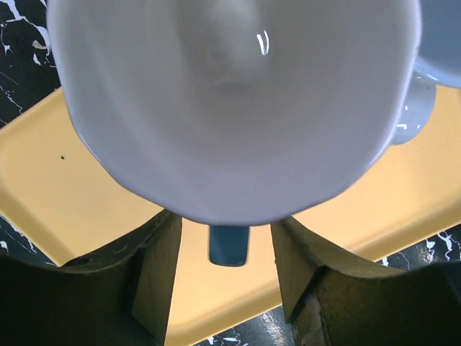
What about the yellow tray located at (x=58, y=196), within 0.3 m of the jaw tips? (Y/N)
Y.
